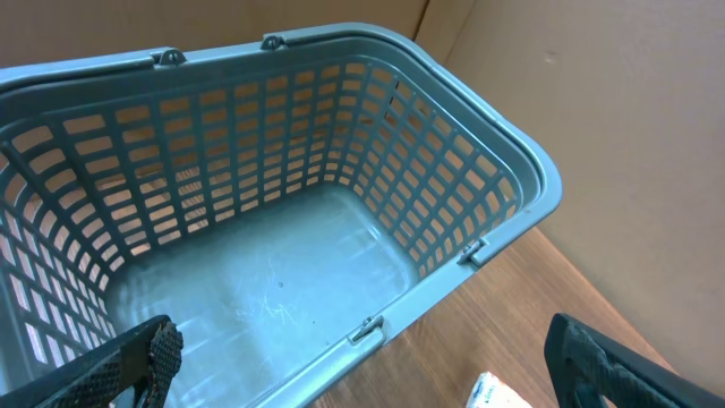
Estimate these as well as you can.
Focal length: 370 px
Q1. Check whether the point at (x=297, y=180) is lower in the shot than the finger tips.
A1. No.

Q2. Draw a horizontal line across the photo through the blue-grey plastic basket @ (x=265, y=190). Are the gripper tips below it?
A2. Yes.

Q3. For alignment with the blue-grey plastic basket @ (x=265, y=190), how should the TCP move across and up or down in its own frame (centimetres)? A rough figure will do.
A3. The gripper should go 14 centimetres to the left and 14 centimetres down.

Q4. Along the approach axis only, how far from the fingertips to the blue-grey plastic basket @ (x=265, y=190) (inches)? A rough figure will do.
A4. About 16 inches, forward only.

